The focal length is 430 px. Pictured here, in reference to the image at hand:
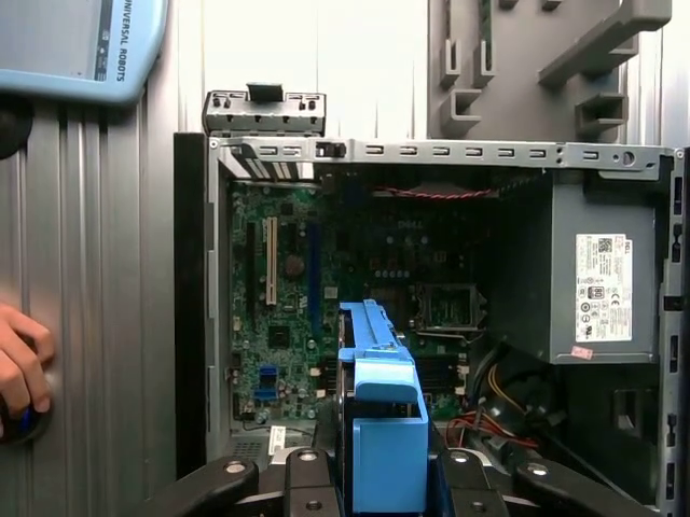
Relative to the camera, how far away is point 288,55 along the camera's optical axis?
1.434ft

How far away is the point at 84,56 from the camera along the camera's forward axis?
1.308ft

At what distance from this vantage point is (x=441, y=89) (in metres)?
0.442

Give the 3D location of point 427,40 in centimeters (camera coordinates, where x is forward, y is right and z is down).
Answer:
(44.5, 8.7, -23.5)

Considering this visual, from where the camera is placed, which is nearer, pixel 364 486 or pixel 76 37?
pixel 364 486

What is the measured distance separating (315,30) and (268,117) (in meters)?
0.187

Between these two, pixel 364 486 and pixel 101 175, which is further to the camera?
pixel 101 175

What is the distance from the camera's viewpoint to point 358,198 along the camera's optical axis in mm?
432

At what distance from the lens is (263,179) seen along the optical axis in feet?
1.381

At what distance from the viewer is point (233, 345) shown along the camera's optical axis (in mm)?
427

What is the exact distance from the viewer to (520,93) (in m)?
0.447

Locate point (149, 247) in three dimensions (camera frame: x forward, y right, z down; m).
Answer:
(0.436, -0.201, -0.018)

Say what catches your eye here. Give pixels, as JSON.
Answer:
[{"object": "joint cap", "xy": [13, 127]}]

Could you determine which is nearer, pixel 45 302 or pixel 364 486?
pixel 364 486

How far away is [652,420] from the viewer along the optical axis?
1.008ft

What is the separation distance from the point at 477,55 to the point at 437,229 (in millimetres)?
183

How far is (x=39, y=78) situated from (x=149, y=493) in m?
0.427

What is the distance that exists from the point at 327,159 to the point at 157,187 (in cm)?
24.0
